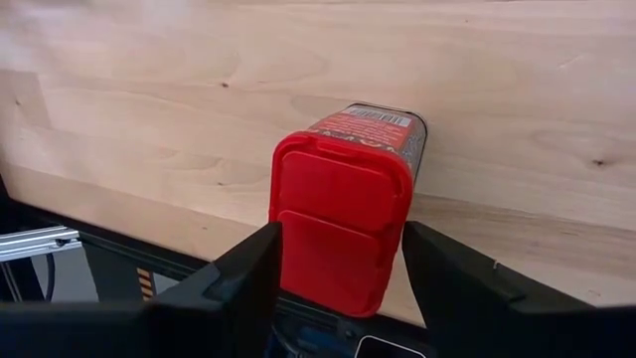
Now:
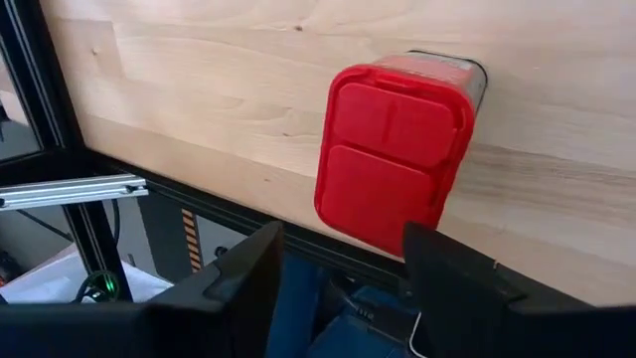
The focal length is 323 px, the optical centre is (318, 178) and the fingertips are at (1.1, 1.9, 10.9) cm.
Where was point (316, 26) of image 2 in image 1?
[241, 83]
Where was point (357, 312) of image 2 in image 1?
[297, 357]
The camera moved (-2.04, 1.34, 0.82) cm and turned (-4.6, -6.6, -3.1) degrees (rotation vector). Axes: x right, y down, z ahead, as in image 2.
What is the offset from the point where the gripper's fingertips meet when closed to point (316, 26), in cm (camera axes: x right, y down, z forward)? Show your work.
In image 1: (241, 83)
Lens distortion: small
With the camera's turn undone = (241, 83) rotated by (4.6, 6.6, 3.1) degrees = (284, 53)
Shift in x = 284 - 316 = -32 px
Pixels from centre = 284 - 318 = -34 px
Depth = (focal length * move right - pixels from centre * move ahead) / shift = (323 * (-2.04) - (-34) * 0.82) / (-32) = (-658.92 - (-27.88)) / (-32) = -631.04 / (-32) = 19.7 cm
Right of the camera = (x - centre x) * depth / focal length = (316 - 318) * 19.7 / 323 = -0.1 cm
Down from the camera = (y - centre y) * depth / focal length = (26 - 178) * 19.7 / 323 = -9.3 cm
From the fingertips = (right, down, depth) - fingertips = (-0.1, -9.3, 19.7) - (1.1, 1.9, 10.9) = (-1.2, -11.2, 8.8) cm
Would the fingertips close on that exact spot? no
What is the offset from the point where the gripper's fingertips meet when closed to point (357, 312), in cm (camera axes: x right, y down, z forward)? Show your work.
In image 1: (297, 357)
Lens distortion: small
With the camera's turn undone = (297, 357) rotated by (4.6, 6.6, 3.1) degrees = (326, 324)
Shift in x = 326 - 357 = -31 px
Pixels from centre = 326 - 318 = 8 px
Depth = (focal length * move right - pixels from centre * move ahead) / shift = (323 * (-2.04) - 8 * 0.82) / (-31) = (-658.92 - 6.56) / (-31) = -665.48 / (-31) = 21.5 cm
Right of the camera = (x - centre x) * depth / focal length = (357 - 318) * 21.5 / 323 = 2.6 cm
Down from the camera = (y - centre y) * depth / focal length = (312 - 178) * 21.5 / 323 = 8.9 cm
From the fingertips = (right, down, depth) - fingertips = (2.6, 8.9, 21.5) - (1.1, 1.9, 10.9) = (1.5, 7.0, 10.6) cm
Would the fingertips close on that exact spot? no
